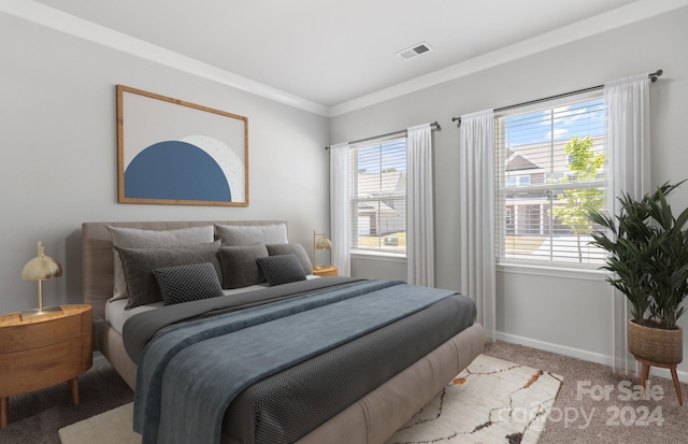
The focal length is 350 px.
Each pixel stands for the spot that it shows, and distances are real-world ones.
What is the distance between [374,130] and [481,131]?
1415 millimetres

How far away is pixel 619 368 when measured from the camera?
8.84 feet

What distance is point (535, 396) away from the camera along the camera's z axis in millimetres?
2326

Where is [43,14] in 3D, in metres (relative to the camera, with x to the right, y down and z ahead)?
(-2.27, -1.57, 2.62)

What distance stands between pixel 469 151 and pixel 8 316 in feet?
12.7

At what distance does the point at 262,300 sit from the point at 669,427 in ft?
8.23

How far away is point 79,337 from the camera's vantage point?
2258 mm

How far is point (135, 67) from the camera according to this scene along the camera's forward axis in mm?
3109

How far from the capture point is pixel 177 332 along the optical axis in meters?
1.73

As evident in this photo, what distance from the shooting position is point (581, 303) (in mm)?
2953

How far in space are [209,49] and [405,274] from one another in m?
3.17

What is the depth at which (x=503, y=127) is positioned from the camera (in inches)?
135

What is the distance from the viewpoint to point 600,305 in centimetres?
286

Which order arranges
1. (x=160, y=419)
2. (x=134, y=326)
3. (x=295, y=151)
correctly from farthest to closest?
(x=295, y=151) > (x=134, y=326) > (x=160, y=419)

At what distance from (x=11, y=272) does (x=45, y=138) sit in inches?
40.3

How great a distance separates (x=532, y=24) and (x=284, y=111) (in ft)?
9.11

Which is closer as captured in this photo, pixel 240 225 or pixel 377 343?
pixel 377 343

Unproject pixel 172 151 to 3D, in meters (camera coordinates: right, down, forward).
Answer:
(-1.65, -0.68, 3.34)

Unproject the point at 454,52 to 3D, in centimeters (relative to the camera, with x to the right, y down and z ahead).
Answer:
(107, -165, 336)

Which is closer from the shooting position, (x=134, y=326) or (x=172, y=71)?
(x=134, y=326)

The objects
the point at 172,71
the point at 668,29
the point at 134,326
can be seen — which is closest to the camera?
the point at 134,326

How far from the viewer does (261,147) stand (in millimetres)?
4137

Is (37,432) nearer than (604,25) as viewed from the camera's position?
Yes
